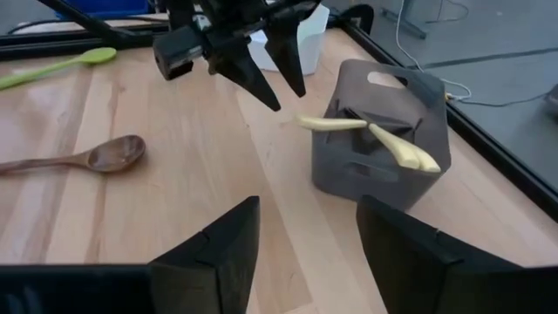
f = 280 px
Query: What's the forward offset of the grey bin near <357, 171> from the fingertips along the tool axis?
Result: 17.4cm
Query: my fingertips and the wooden spoon near <115, 155>, less than 20cm apart? Return a boolean.
Result: false
Query: sideways offset the grey bin vs gripper
Result: right 6.9cm
